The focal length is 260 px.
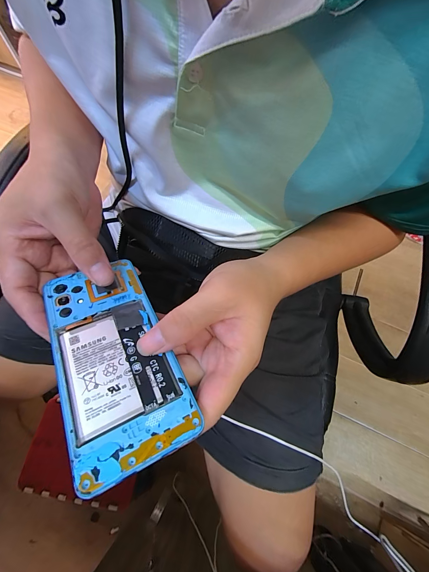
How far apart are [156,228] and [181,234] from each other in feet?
0.098

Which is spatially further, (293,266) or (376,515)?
(376,515)

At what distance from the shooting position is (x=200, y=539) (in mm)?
408

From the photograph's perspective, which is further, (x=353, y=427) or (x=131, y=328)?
(x=353, y=427)

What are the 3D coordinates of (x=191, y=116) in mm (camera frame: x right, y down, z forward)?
(-19, -136, 208)

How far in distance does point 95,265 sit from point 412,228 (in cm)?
32.3

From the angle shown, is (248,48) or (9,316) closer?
(248,48)

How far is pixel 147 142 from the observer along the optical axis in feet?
0.761

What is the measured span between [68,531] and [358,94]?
115.5 centimetres

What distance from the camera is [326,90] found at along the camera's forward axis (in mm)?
155

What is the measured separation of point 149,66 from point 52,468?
0.807 meters

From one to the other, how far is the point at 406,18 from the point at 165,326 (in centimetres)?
20.9

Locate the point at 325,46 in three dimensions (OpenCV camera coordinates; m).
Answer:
(0.061, -0.131, 0.142)

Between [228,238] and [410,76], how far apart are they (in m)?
0.186

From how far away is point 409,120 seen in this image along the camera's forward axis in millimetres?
156

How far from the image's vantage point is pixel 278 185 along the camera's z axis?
0.719ft

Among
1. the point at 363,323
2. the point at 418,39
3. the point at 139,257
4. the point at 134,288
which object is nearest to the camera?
the point at 418,39

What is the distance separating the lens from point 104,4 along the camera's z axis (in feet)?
0.553

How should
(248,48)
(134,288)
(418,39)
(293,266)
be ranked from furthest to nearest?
(293,266) → (134,288) → (248,48) → (418,39)

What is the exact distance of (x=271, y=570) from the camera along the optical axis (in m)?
0.308

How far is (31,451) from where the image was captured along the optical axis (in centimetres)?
63.8

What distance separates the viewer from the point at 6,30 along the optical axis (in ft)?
4.425

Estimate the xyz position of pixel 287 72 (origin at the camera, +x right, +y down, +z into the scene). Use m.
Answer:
(0.044, -0.128, 0.157)
